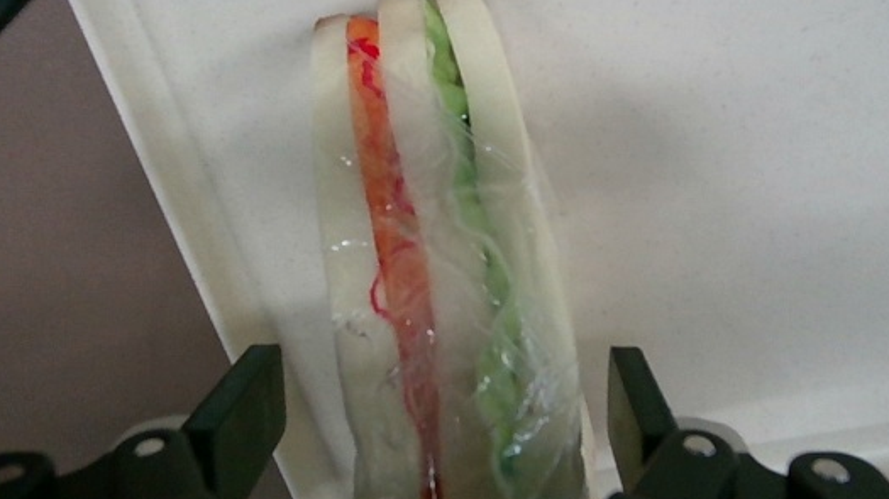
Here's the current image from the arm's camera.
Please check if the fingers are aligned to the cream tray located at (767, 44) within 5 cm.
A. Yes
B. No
B. No
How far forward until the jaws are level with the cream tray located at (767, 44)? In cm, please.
2.0 cm
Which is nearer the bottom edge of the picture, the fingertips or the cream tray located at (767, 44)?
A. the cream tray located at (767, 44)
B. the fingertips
B. the fingertips
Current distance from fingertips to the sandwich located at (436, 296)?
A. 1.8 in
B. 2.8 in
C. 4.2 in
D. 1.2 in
D. 1.2 in
